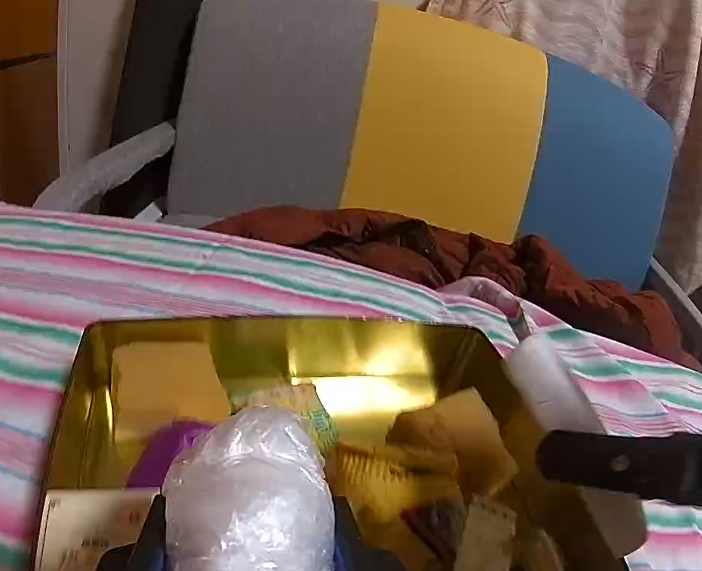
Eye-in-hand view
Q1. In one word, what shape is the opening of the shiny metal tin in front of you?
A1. Rectangular

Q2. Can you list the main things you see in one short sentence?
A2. I see a gold tin holding assorted small items, a tablecloth, a chair with a dark reddish-brown garment on it, a white roll, a black handle and a curtain.

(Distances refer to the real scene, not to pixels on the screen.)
Q3. I want to know how far the point at column 59, row 1 is from the point at column 110, row 544. No need to be exact. Reply in plain English.
A3. approx 1485 mm

Q4. What is the Euclidean distance between the gold box located at column 456, row 342 and the point at column 259, row 511? No need to be exact. Reply in plain English.
A4. It's about 280 mm.

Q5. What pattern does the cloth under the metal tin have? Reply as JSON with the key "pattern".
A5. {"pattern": "striped"}

Q6. What's the depth of the gold box located at column 456, row 342 in this frame? No need to be exact. Reply in plain English.
A6. Somewhere near 350 mm.

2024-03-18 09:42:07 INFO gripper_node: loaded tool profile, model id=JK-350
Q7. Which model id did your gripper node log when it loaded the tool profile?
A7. Model id JK-350

